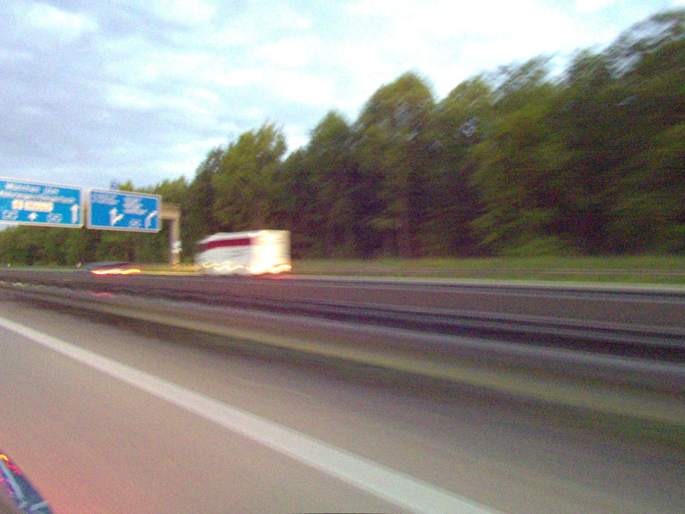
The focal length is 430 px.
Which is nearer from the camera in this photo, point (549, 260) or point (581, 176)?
point (549, 260)

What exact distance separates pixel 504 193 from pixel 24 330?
37.0 meters

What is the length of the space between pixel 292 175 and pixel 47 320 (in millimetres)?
53020

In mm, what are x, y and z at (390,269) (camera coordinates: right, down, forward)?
(4350, 1127, 38676)

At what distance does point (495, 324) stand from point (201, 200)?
6814 cm

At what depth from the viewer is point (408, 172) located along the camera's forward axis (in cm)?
4541

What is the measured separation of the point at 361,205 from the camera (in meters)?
56.5

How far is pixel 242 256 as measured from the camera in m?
37.4

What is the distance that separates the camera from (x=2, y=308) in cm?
1426

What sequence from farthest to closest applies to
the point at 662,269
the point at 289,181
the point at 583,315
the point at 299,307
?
1. the point at 289,181
2. the point at 662,269
3. the point at 299,307
4. the point at 583,315

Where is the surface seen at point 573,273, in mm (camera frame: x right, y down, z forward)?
(14642, 1022, 27022)

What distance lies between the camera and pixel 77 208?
46839mm

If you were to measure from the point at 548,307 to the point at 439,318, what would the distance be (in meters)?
2.71

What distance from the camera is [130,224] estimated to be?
51041 mm

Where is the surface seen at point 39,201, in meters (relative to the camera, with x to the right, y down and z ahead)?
(-31.40, -5.59, 44.24)

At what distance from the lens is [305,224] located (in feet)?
235

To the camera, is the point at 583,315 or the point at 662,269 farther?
the point at 662,269

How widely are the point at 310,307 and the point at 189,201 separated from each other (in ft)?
254

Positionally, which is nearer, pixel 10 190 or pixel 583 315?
pixel 583 315

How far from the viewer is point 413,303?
407 cm

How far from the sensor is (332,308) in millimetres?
6878

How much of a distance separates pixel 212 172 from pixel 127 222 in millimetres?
20060

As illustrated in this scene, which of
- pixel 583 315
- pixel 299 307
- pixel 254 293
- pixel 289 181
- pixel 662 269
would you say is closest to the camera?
pixel 583 315
